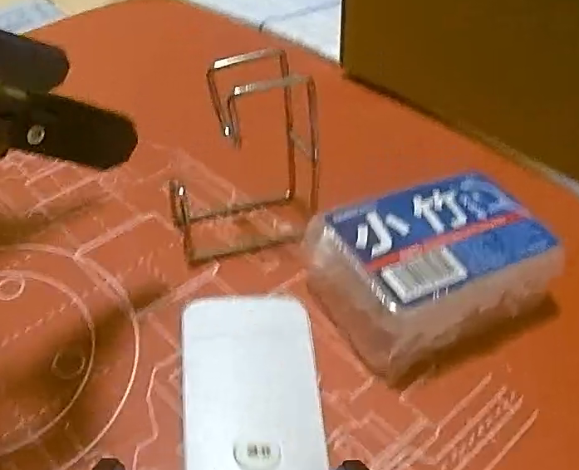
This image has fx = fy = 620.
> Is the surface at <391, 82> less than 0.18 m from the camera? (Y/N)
N.
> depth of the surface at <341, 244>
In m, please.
Approx. 0.199 m.
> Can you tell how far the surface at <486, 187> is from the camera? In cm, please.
Approx. 22.8 cm.
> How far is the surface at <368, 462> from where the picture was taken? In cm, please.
Approx. 17.2 cm.
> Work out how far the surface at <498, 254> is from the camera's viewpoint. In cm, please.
Approx. 19.9 cm.
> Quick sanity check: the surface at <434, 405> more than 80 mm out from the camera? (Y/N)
Y.
